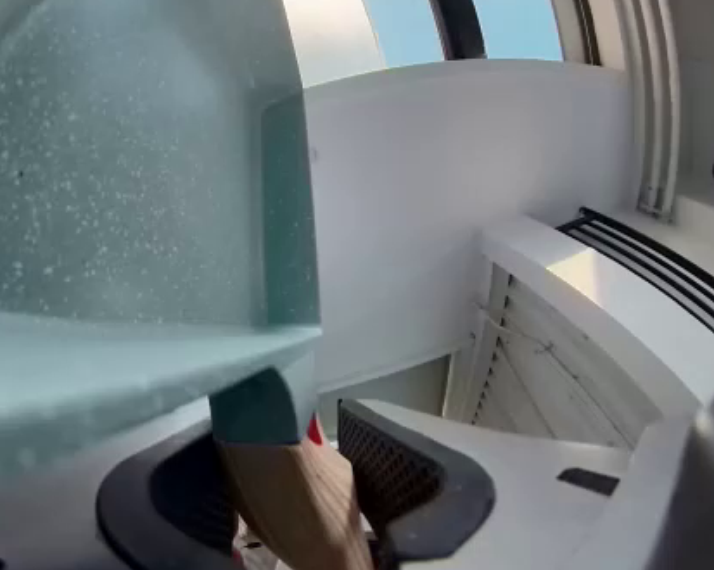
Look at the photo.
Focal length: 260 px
The surface at (369, 394) and the surface at (465, 152) sit about 2.55 meters from each other.
The surface at (488, 363) and the surface at (424, 344) sit about 0.88 meters from each other.
The surface at (438, 334) and the surface at (462, 175) sit about 1.34 meters from each other.
The distance from the camera to the surface at (369, 394) is 2.92 meters.
Comparing how far the surface at (424, 344) and the surface at (465, 152) are from the camera, the farther is the surface at (424, 344).
The depth of the surface at (462, 175) is 1.63 meters.
The depth of the surface at (438, 334) is 2.34 meters.
